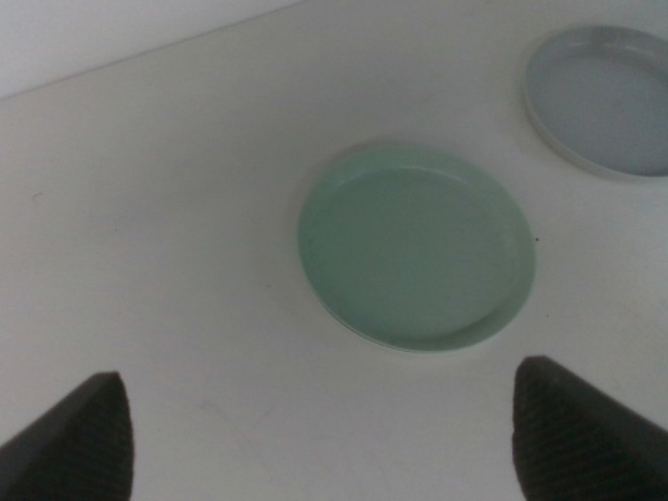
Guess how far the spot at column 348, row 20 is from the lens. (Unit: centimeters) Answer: 67.8 centimetres.
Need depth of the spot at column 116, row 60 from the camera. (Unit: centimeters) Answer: 61.8 centimetres.
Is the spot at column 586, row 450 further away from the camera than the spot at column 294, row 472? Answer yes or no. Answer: No.
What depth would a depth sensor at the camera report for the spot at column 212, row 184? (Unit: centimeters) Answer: 54.8 centimetres.
